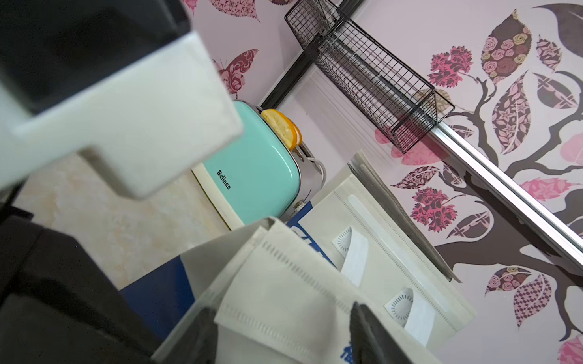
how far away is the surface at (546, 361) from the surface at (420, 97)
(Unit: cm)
48.0
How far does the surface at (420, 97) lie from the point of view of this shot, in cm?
57.8
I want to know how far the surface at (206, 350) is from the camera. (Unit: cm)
8.5
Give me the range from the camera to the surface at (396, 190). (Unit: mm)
615
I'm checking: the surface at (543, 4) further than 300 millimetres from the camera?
yes
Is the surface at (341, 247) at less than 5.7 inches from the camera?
no
